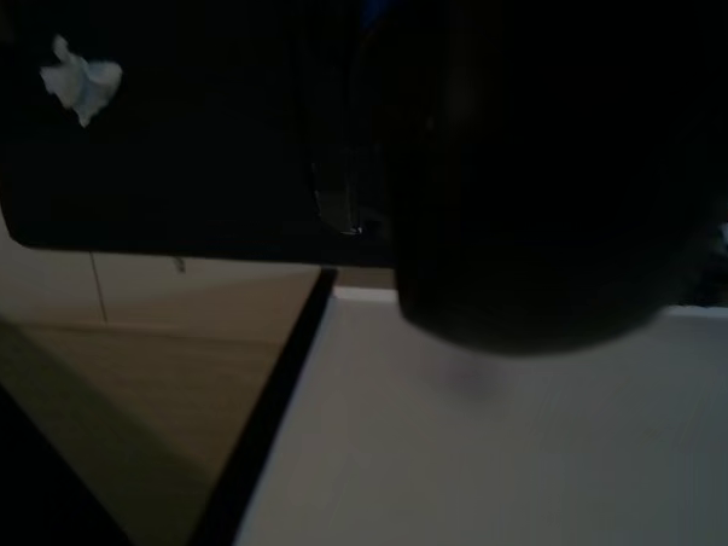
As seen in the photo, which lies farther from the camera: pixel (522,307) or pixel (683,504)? pixel (683,504)
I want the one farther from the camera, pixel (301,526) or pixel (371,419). pixel (371,419)
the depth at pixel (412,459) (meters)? 0.369 m
